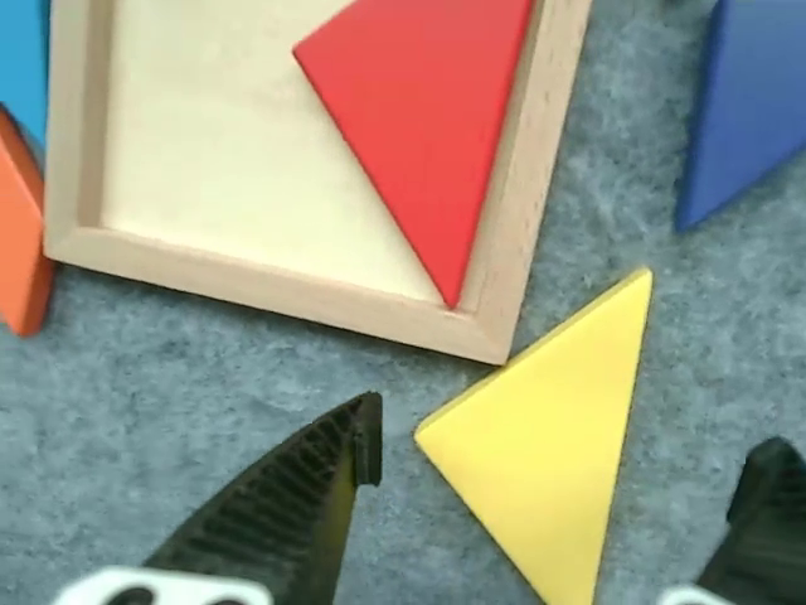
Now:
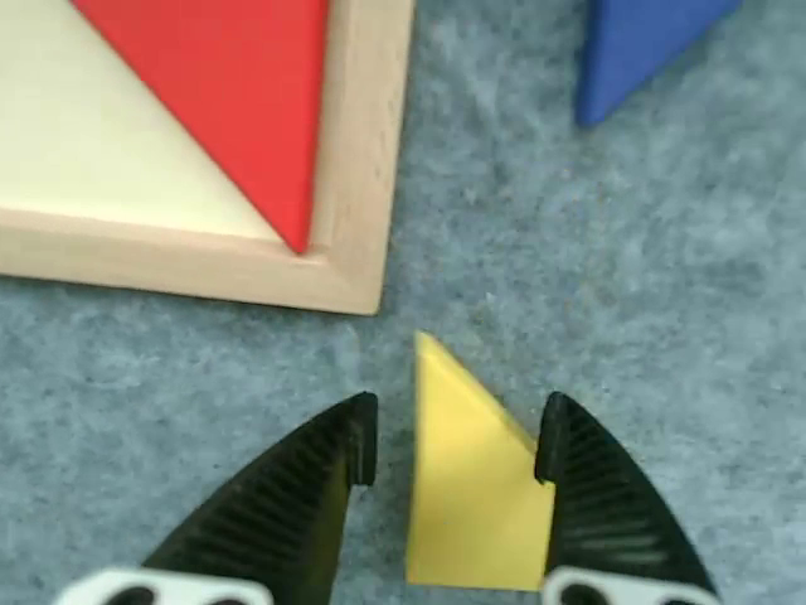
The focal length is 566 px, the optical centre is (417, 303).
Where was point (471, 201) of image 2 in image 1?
[588, 285]
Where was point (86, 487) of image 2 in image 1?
hidden
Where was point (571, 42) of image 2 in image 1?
[673, 173]
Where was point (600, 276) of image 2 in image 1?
[696, 359]
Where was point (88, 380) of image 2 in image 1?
[267, 398]
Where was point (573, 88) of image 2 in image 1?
[674, 206]
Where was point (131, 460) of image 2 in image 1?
hidden
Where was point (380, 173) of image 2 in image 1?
[522, 252]
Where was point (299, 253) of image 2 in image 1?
[451, 308]
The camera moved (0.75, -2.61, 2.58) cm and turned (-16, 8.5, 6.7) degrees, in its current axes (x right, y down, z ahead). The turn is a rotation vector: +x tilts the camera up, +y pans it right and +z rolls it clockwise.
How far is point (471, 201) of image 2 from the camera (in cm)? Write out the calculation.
Match in image 1: (588, 285)
Lens distortion: small
Corrected for the turn = (588, 285) rotated by (16, -8.5, -6.7) degrees = (493, 109)
Parallax in y = 109 - 201 = -92 px
Pixels from centre = 109 - 303 = -194 px
Depth = (focal length * move down - pixels from centre * move ahead) / parallax = (566 * (-2.61) - (-194) * 2.58) / (-92) = (-1477.26 - (-500.52)) / (-92) = -976.74 / (-92) = 10.6 cm
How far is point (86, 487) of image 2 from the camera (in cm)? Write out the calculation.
Match in image 1: hidden, so can't triangulate
Depth ≈ 13.6 cm
